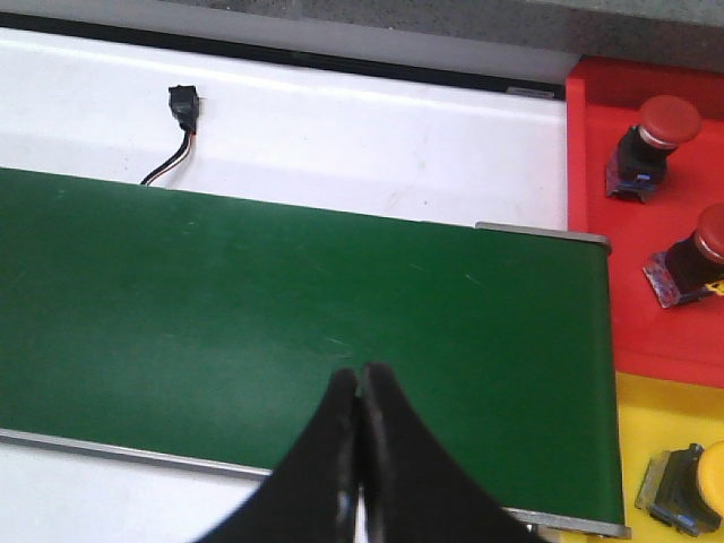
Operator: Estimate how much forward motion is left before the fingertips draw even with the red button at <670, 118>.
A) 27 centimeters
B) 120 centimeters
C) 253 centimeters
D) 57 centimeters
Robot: A)
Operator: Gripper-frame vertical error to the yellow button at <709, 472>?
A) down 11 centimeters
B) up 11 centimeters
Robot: A)
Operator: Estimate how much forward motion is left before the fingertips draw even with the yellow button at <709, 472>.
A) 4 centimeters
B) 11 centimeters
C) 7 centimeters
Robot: B)
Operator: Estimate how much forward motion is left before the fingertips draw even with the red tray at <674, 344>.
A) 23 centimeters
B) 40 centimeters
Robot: A)
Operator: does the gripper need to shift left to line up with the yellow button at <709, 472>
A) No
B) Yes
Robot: A)
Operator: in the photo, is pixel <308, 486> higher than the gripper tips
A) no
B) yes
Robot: A)
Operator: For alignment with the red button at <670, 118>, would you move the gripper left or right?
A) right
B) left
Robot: A)
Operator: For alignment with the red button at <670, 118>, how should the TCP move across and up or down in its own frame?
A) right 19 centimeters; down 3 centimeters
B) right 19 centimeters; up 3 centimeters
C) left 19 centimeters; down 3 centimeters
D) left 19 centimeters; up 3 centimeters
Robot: B)
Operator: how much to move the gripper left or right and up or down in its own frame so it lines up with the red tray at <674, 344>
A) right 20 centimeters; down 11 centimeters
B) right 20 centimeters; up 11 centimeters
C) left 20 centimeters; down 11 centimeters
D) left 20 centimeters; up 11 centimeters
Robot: A)
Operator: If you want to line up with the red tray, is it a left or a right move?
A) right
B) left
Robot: A)
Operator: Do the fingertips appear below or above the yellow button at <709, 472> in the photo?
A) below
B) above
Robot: B)
